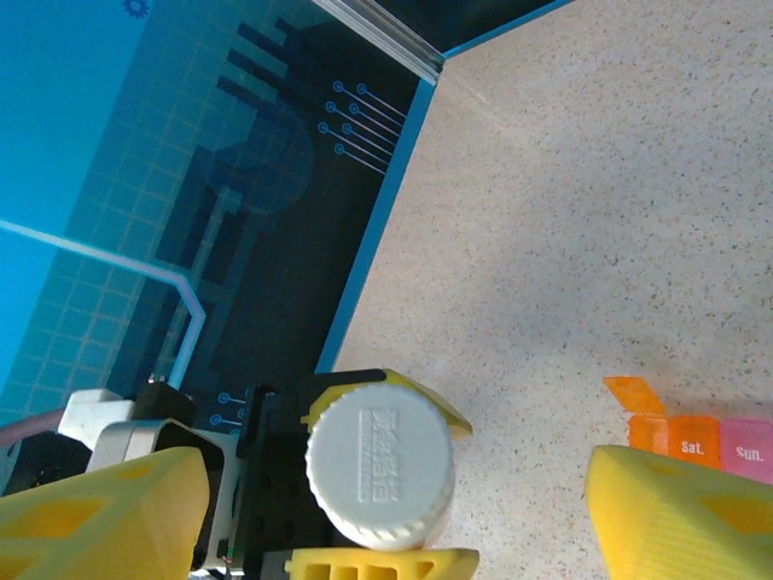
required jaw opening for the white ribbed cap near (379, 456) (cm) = 4.0
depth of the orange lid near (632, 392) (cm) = 31.4
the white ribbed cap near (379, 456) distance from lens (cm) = 12.9
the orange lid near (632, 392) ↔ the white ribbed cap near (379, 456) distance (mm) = 249
